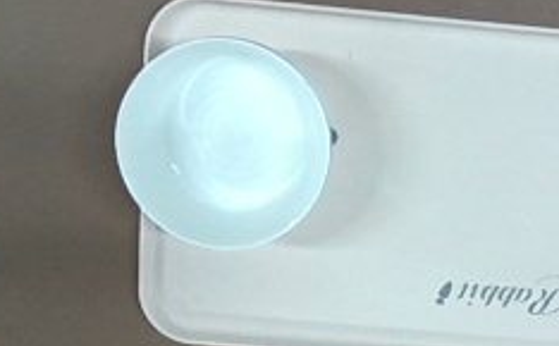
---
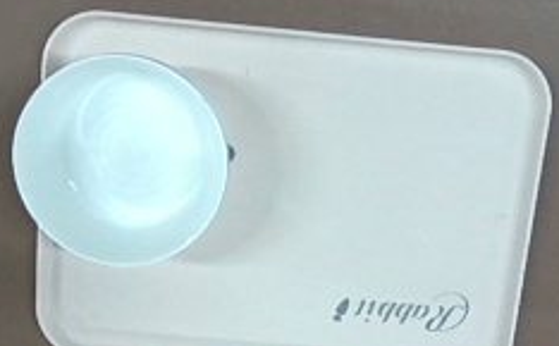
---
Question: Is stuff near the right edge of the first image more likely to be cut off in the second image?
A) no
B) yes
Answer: A

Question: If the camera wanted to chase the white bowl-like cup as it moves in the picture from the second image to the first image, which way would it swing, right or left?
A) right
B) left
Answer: A

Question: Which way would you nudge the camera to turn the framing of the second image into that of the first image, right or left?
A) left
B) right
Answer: A

